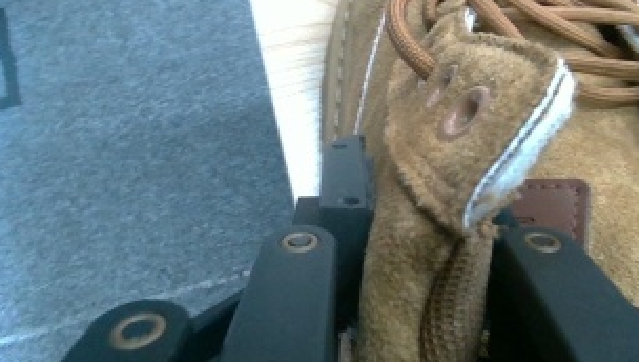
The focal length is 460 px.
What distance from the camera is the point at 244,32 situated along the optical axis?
90.9cm

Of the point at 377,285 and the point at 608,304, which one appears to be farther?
the point at 377,285

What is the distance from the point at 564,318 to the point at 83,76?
3.179 feet

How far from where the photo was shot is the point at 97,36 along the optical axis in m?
0.899

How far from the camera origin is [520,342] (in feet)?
0.225

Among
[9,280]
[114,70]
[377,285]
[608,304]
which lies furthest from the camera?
[114,70]

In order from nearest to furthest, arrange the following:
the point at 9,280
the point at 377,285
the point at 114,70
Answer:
the point at 377,285, the point at 9,280, the point at 114,70

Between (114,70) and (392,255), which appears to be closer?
(392,255)

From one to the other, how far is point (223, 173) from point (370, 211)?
0.786 meters

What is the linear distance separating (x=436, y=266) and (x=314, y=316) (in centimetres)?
2.5

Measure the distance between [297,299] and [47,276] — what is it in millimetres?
882

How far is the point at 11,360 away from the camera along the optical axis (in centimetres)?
78.2

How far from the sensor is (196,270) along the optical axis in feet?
2.676

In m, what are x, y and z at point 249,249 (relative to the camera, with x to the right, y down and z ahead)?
(-0.122, 0.121, 0.824)

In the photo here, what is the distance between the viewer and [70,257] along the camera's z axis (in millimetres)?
816

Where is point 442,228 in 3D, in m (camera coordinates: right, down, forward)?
(0.021, 0.008, 0.076)

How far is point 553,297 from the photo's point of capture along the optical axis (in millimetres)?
60

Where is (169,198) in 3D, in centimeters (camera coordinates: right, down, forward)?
(-26.3, 3.2, 83.9)

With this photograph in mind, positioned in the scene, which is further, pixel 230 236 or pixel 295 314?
pixel 230 236

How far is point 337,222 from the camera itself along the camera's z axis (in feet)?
0.281

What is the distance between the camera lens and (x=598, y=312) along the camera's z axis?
57 mm

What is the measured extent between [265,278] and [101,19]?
981 mm
